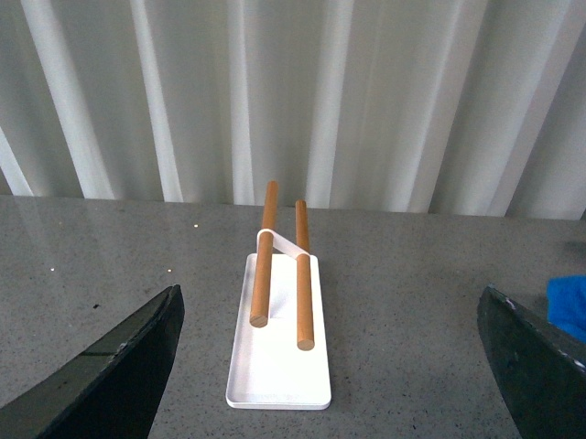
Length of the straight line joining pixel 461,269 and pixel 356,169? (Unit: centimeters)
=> It comes to 25.8cm.
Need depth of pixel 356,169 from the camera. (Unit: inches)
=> About 27.4in from the camera.
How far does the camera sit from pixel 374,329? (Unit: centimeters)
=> That's 45.6cm.
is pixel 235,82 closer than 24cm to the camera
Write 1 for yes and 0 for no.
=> 0
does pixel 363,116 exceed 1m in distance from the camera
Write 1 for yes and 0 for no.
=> 0
